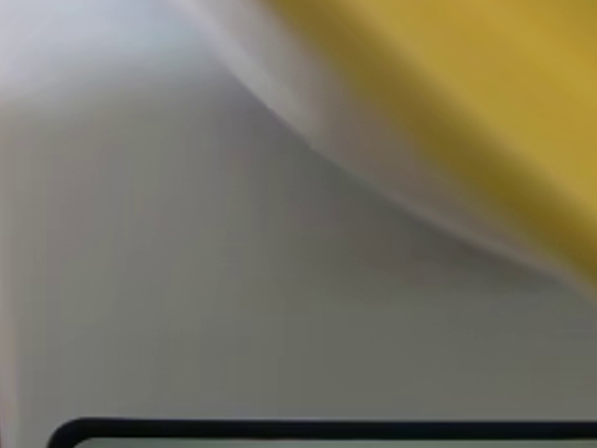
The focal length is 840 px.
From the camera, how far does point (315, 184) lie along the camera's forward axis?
81 mm

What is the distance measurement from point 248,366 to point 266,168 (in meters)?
0.020

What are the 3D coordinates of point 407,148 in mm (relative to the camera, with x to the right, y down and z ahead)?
(10, -7, 78)

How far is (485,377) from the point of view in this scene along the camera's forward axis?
3.26 inches

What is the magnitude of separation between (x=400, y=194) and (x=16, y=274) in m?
0.039

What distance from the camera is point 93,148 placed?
0.273 feet

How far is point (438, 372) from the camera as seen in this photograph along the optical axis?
3.27 inches

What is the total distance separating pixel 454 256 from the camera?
3.19 inches

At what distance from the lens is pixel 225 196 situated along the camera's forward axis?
8.2 cm

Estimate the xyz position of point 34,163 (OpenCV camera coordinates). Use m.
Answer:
(-0.025, -0.006, 0.084)

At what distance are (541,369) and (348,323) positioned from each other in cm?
2.0

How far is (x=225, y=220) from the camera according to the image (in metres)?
0.083

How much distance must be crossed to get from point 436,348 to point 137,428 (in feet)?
0.104

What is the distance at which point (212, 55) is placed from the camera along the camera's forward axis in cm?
8.1

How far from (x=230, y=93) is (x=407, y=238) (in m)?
0.022

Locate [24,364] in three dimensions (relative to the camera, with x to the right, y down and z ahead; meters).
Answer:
(-0.027, 0.014, 0.087)

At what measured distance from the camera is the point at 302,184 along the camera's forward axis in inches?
3.21

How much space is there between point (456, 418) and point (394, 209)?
23mm
